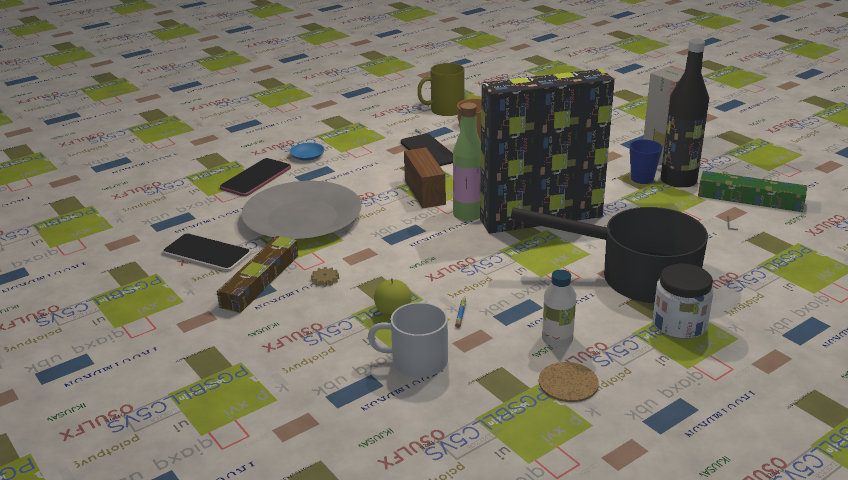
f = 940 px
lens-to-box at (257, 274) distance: 1.64 m
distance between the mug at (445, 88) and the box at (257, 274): 0.82 m
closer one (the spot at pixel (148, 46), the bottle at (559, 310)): the bottle at (559, 310)
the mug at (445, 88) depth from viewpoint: 2.26 m
